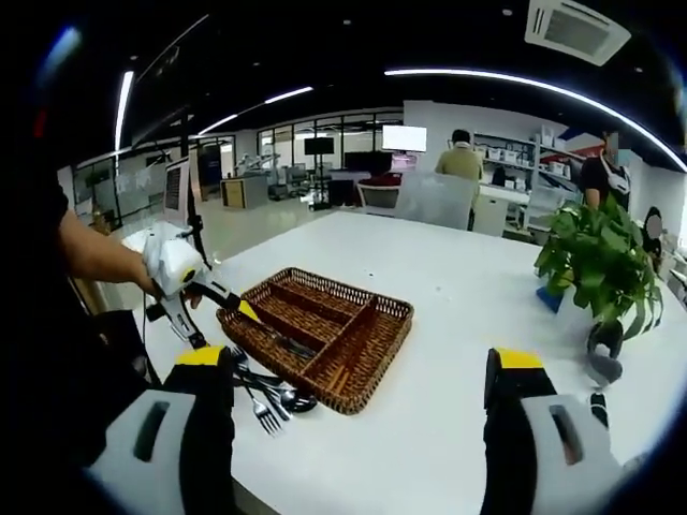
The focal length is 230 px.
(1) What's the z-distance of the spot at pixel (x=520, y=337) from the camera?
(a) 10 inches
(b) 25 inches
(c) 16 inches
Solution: c
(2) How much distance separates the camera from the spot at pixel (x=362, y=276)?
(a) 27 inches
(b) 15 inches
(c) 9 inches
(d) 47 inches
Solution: a
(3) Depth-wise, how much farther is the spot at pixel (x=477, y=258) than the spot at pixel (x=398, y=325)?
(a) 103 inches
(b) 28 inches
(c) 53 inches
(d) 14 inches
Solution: d
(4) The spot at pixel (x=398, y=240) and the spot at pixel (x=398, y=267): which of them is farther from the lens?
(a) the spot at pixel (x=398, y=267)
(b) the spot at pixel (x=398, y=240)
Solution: b
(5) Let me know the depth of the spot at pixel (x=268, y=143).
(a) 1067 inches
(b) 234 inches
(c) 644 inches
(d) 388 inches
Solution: b
